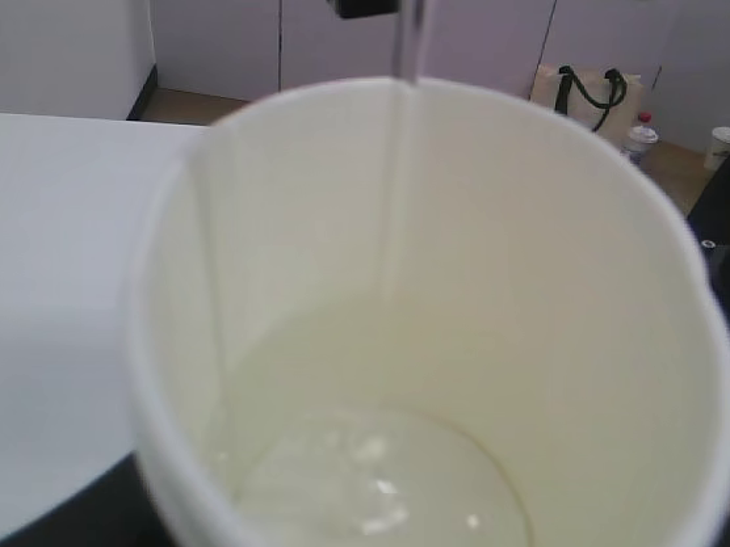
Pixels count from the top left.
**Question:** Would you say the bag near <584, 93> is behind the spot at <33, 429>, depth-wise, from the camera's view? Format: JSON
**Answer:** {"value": true}

